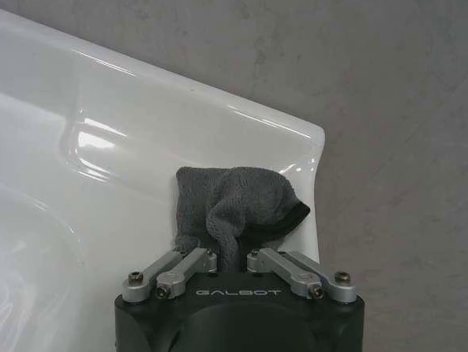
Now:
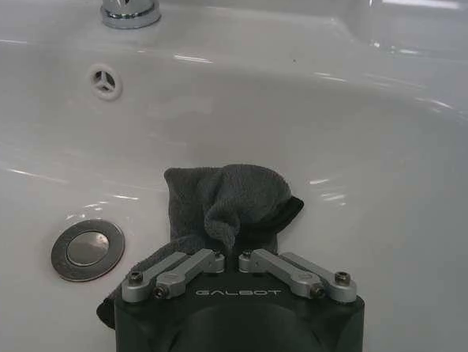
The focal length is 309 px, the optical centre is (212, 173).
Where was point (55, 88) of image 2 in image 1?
out of view
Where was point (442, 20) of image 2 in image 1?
[129, 148]
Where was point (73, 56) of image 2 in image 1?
out of view
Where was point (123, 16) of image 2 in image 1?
out of view
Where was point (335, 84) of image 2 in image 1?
[3, 194]
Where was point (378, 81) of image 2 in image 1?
[44, 197]
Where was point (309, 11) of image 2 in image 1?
[38, 106]
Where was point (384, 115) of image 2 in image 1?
[38, 229]
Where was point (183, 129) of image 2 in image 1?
out of view
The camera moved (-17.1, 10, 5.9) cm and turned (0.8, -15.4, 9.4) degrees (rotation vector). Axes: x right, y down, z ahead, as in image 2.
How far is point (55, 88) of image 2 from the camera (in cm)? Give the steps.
Match in image 1: out of view, so can't triangulate
Depth by eye ≈ 25.7 cm
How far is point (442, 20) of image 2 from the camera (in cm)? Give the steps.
Match in image 1: (129, 148)
Lens distortion: small
With the camera's turn undone = (129, 148) rotated by (-0.8, 15.4, -9.4) degrees = (211, 160)
Shift in x = 211 − 442 = -231 px
Pixels from centre = 211 − 212 = -1 px
Depth = (focal length × move right − pixels from centre × move ahead) ÷ shift = (309 × (-17.1) − (-1) × 5.9) ÷ (-231) = (-5283.9 − (-5.9)) ÷ (-231) = -5278 ÷ (-231) = 22.8 cm
